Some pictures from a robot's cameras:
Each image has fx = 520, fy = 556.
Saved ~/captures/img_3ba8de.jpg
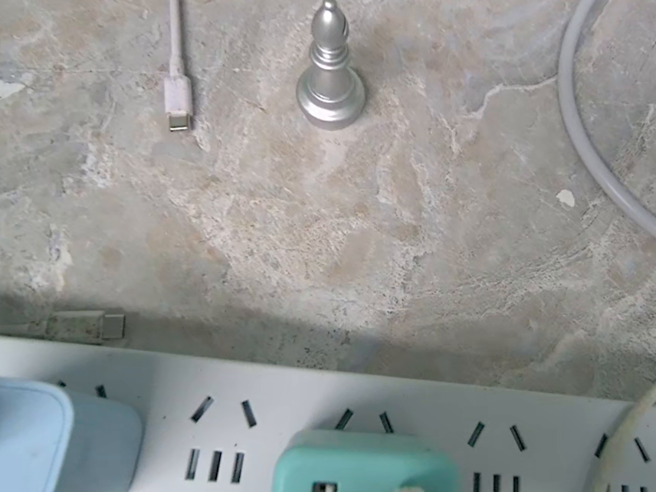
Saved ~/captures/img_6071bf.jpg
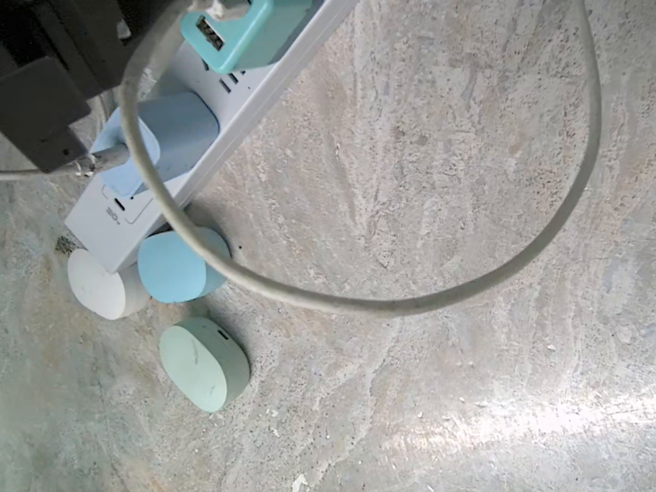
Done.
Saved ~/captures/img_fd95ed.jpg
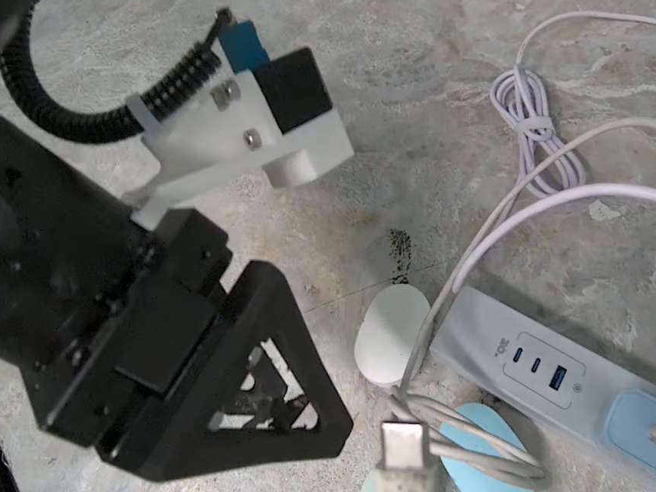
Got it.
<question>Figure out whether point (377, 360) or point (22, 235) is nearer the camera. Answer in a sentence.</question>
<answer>Between point (22, 235) and point (377, 360), the one more in the foreground is point (22, 235).</answer>
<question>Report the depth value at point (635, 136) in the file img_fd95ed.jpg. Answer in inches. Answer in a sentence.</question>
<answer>Point (635, 136) in the file img_fd95ed.jpg is at a depth of 13.5 inches.</answer>
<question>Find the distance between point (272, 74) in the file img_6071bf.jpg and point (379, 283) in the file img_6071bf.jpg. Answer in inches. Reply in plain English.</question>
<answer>Straight-line distance, point (272, 74) in the file img_6071bf.jpg to point (379, 283) in the file img_6071bf.jpg: 4.5 inches.</answer>
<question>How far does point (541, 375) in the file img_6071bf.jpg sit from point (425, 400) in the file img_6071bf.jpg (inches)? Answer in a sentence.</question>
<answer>The 3D distance between point (425, 400) in the file img_6071bf.jpg and point (541, 375) in the file img_6071bf.jpg comes to 2.6 inches.</answer>
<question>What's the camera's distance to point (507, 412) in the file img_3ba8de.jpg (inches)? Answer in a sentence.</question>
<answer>Looking through the camera, point (507, 412) in the file img_3ba8de.jpg is about 6.4 inches away.</answer>
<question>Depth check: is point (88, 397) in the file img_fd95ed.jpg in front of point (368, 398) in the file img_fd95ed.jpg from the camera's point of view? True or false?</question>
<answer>True</answer>
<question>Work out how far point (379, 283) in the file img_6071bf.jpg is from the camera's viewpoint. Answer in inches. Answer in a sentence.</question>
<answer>Point (379, 283) in the file img_6071bf.jpg lies at roughly 11.0 inches from the camera.</answer>
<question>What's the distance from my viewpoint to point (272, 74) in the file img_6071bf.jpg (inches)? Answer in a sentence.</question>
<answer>The photo places point (272, 74) in the file img_6071bf.jpg at a depth of 10.5 inches.</answer>
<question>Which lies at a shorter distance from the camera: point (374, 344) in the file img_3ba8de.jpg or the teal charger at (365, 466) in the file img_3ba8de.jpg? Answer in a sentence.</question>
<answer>The nearer to the camera, of point (374, 344) in the file img_3ba8de.jpg and the teal charger at (365, 466) in the file img_3ba8de.jpg, is the teal charger at (365, 466) in the file img_3ba8de.jpg.</answer>
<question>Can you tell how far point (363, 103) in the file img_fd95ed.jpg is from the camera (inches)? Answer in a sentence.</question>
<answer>Point (363, 103) in the file img_fd95ed.jpg is at a depth of 16.5 inches.</answer>
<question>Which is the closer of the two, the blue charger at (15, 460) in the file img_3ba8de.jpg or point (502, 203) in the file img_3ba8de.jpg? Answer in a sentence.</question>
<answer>Measured from the camera, the closer of the blue charger at (15, 460) in the file img_3ba8de.jpg and point (502, 203) in the file img_3ba8de.jpg is the blue charger at (15, 460) in the file img_3ba8de.jpg.</answer>
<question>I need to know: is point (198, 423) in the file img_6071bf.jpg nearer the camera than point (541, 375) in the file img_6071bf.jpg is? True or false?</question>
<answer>False</answer>
